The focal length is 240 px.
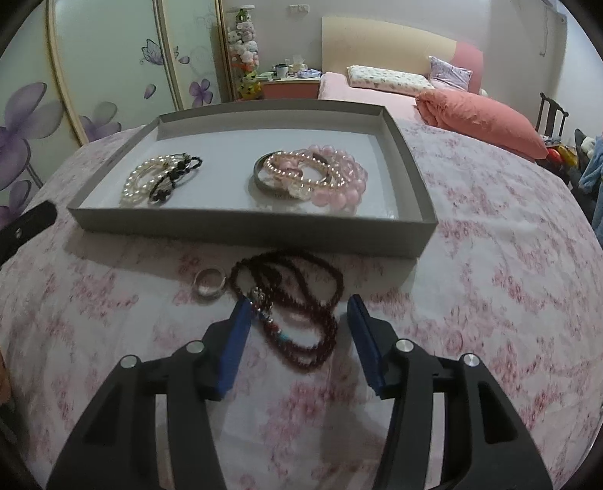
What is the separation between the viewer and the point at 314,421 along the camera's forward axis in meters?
0.090

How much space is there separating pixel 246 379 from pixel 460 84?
2.348m

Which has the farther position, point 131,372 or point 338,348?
point 338,348

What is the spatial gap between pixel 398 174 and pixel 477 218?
0.085m

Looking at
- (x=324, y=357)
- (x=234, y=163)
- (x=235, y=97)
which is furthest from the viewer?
(x=235, y=97)

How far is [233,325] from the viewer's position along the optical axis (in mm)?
93

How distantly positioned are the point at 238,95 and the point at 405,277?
2.285 m

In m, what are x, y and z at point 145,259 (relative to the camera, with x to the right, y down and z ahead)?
(-0.118, 0.011, 0.151)

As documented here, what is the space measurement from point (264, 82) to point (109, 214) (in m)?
1.908

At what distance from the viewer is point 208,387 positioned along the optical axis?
62 millimetres

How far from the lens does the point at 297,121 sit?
0.268 meters

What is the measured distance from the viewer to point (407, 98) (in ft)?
4.161

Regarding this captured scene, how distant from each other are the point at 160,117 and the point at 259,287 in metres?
0.324

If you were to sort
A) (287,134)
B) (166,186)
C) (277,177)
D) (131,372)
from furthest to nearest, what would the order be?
1. (287,134)
2. (166,186)
3. (277,177)
4. (131,372)

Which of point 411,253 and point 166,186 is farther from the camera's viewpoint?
point 166,186

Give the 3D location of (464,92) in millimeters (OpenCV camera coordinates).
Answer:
(882, -823, 843)

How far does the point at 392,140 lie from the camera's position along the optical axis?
0.214 meters

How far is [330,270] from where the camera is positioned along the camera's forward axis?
14.1 cm

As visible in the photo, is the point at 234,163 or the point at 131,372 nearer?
the point at 131,372

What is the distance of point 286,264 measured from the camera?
14.3 cm

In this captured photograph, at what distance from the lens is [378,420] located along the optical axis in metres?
0.087

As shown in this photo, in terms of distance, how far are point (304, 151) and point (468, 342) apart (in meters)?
0.204

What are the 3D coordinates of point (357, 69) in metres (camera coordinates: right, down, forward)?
(0.432, -1.342, 1.411)
